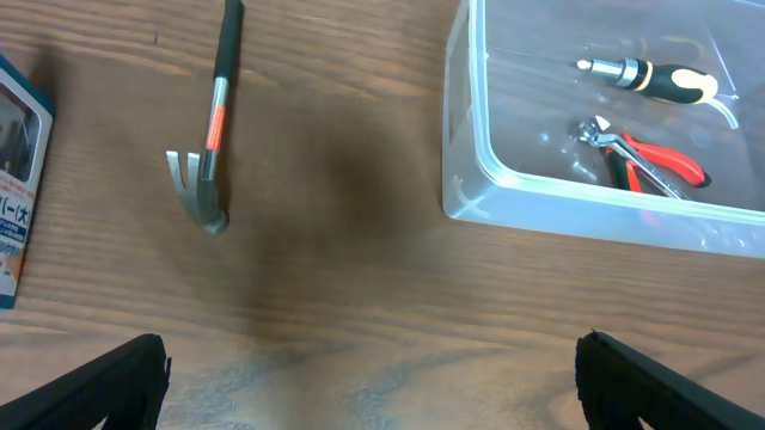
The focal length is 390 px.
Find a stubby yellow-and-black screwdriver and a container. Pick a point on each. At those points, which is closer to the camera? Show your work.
Stubby yellow-and-black screwdriver: pixel (671, 83), depth: about 32.9 cm
Container: pixel (527, 177), depth: about 18.7 cm
Depths: 18.7 < 32.9
Answer: container
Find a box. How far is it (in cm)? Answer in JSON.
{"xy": [25, 106], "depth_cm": 23.0}
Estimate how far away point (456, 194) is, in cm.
25.5
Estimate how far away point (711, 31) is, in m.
0.39
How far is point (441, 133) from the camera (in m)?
0.30
